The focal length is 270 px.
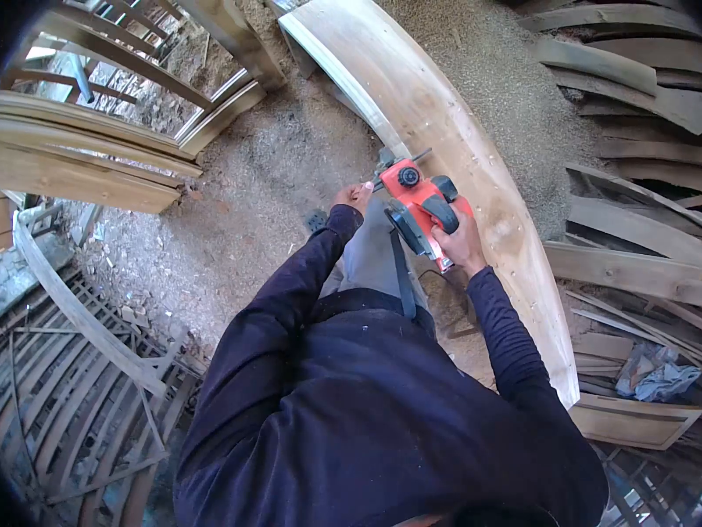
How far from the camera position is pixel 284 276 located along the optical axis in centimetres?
41.1

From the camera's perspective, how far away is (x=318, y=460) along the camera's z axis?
0.154 m

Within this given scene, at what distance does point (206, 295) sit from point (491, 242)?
1.531 meters

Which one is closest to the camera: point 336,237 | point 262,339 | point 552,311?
point 262,339

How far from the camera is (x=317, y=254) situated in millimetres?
456

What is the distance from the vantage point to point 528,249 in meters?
0.607

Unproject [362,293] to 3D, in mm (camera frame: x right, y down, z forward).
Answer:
(25, 62, 560)

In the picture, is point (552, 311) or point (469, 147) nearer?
point (469, 147)

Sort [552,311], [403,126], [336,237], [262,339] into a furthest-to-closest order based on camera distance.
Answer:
[552,311]
[403,126]
[336,237]
[262,339]

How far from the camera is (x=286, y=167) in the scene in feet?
4.107

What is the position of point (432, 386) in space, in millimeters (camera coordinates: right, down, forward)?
(83, 127, 249)

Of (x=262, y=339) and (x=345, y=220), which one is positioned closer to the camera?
(x=262, y=339)

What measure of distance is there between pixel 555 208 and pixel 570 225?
180mm

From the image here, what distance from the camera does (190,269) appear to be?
1.416m

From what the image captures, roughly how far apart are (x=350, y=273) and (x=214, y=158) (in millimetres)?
984

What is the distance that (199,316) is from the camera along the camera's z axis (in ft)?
5.046

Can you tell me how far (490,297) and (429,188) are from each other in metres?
0.242

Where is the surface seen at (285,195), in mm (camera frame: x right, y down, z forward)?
(-328, -338, 1286)

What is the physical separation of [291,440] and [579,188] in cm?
185.6

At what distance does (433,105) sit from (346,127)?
73.1 centimetres

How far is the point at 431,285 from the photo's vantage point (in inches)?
58.99

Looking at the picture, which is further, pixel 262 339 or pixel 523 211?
pixel 523 211

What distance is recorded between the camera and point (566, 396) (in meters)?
0.725
